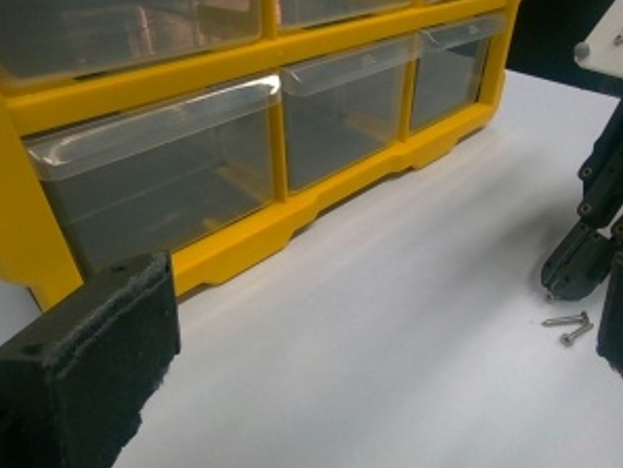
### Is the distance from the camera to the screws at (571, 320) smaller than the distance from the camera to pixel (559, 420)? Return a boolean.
False

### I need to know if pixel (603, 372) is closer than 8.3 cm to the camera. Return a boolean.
False

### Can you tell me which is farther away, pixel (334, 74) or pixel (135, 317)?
pixel (334, 74)

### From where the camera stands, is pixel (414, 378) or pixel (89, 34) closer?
pixel (89, 34)

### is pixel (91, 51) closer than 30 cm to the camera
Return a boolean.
True

